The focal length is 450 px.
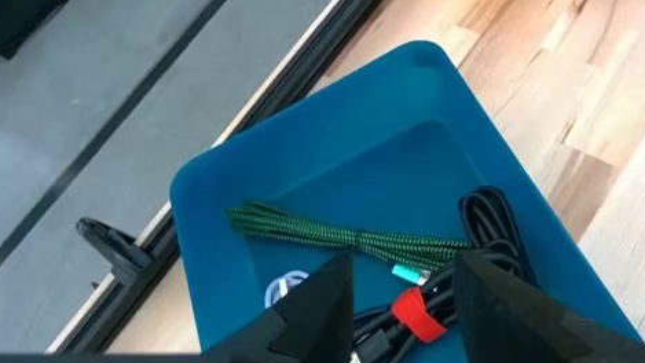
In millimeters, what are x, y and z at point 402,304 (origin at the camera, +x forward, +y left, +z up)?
(231, -43, -65)

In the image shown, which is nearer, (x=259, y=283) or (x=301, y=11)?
(x=259, y=283)

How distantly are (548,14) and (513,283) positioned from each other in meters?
0.299

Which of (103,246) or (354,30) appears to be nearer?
(103,246)

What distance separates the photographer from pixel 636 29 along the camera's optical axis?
0.922 ft

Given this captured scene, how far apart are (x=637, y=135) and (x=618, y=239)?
6.9 centimetres

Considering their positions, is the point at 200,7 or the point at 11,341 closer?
the point at 11,341

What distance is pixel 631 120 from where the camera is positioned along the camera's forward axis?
0.258 meters

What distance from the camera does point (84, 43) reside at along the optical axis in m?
2.086

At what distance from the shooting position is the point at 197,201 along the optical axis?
11.66 inches

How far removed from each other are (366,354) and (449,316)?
52mm

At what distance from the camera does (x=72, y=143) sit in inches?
71.49

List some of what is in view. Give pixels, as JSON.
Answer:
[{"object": "green braided cord", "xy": [336, 231]}, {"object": "red tie", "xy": [416, 315]}]

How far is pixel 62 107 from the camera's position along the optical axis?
1938mm

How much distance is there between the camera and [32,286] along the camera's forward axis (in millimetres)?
1568

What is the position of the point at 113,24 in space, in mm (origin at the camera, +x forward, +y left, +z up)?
(2071, 911, 691)

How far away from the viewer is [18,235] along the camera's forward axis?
5.586 feet

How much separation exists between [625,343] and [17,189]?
2.138 meters
